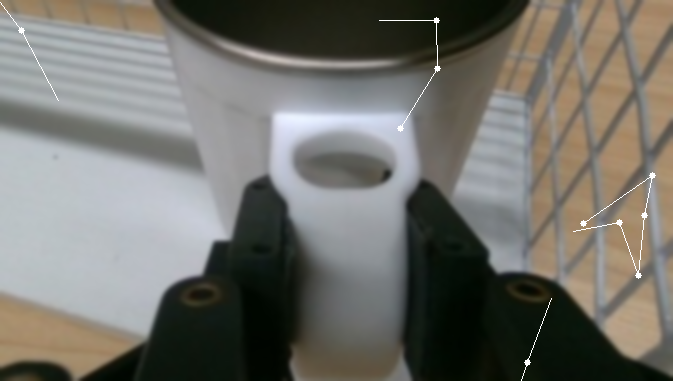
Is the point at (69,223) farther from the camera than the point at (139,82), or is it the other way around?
The point at (139,82).
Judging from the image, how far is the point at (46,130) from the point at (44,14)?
~11.9 cm
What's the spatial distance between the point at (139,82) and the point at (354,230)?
My estimate is 19.3 cm.
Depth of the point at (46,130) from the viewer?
Estimated at 21.2 cm.
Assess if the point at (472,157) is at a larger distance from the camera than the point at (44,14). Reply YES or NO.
NO
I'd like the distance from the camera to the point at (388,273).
Approximately 7.9 cm.
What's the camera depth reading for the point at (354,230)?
Maybe 7.8 cm.
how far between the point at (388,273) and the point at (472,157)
It's about 14.2 cm.
